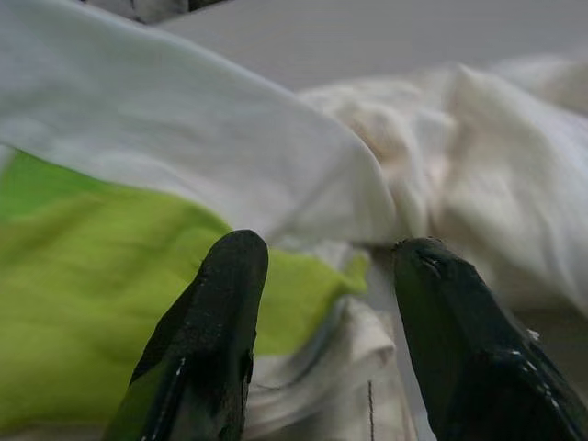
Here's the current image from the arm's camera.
- Depth estimate for pixel (196, 313), please.
A) 4 centimeters B) 6 centimeters
- B
- Need depth of pixel (234, 243) from the camera.
A) 4 centimeters B) 9 centimeters
- B
- Please tell me the depth of pixel (527, 342) as seen from the camera.
A) 3 centimeters B) 6 centimeters C) 2 centimeters D) 12 centimeters
- B
- Pixel (174, 308) is how far from the camera?
A) 2 centimeters B) 1 centimeter C) 7 centimeters D) 4 centimeters
- C
- please estimate depth for pixel (261, 254)
A) 9 centimeters B) 4 centimeters
- A
- Is it more than 10 centimeters from the camera to pixel (434, 292)?
A) Yes B) No
- B
- What distance separates pixel (404, 323) from the camera?
A) 4 centimeters B) 19 centimeters C) 9 centimeters
- C
